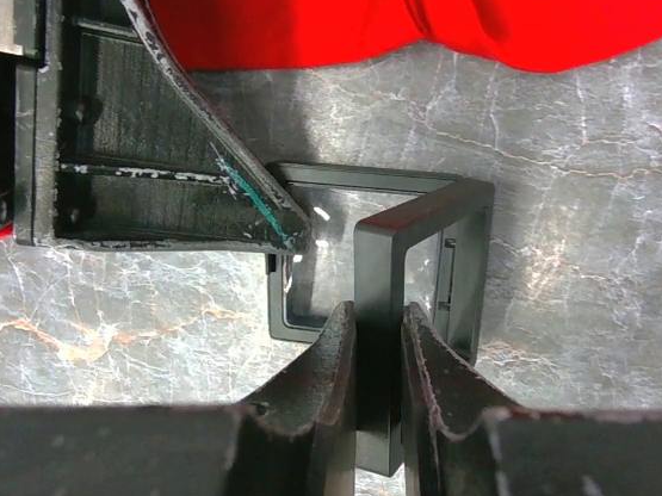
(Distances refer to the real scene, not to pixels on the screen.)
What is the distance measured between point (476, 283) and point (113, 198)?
117 millimetres

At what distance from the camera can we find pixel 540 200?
0.179m

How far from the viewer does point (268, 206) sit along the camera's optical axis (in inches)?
7.00

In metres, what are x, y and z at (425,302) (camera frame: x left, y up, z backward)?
(-0.035, -0.020, -0.186)

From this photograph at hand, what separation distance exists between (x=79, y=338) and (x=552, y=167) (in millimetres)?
218

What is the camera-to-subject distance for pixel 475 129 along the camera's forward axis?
0.596 feet

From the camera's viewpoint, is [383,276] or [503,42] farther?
[503,42]

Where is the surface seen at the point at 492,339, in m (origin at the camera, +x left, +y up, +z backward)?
(-0.062, -0.035, -0.192)

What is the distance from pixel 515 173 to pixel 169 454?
0.170 m

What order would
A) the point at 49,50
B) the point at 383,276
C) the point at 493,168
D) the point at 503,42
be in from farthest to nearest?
the point at 493,168 > the point at 503,42 > the point at 49,50 > the point at 383,276

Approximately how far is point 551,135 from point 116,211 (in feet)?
0.478

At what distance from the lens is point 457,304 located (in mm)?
174

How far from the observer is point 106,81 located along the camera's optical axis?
6.08 inches

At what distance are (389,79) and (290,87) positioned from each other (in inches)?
1.51

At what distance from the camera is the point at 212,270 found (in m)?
0.222

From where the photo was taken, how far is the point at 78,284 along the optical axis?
0.799 ft

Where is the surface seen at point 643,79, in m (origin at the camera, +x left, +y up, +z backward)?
(-0.105, 0.057, -0.163)

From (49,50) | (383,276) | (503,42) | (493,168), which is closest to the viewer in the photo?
(383,276)

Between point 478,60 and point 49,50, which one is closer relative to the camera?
point 49,50

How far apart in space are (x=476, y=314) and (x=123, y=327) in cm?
15.8

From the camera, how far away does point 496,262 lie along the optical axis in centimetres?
18.7

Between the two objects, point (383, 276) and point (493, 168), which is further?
point (493, 168)

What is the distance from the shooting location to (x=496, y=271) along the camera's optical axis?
0.615 ft
